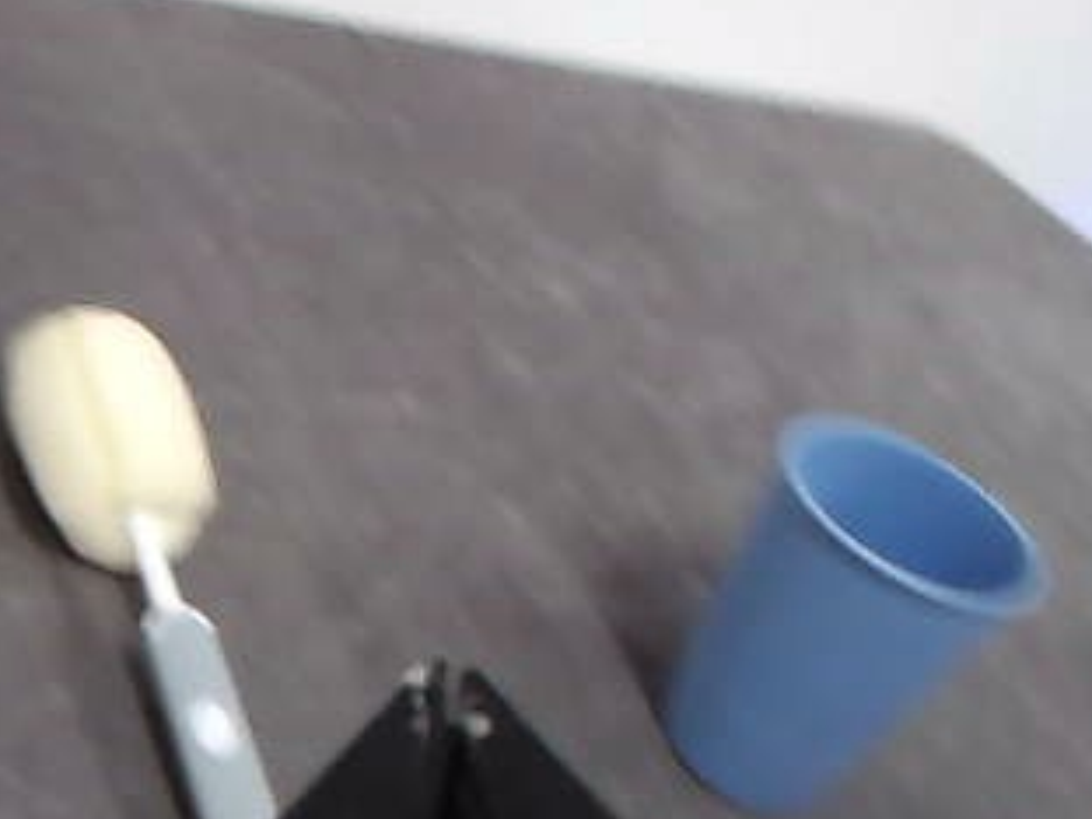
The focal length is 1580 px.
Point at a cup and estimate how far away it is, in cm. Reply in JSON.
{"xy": [876, 568], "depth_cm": 43.7}
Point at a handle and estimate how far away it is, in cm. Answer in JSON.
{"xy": [204, 719], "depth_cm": 41.4}
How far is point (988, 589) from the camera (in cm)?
47.3
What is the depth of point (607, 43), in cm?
100.4
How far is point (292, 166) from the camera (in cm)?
74.0
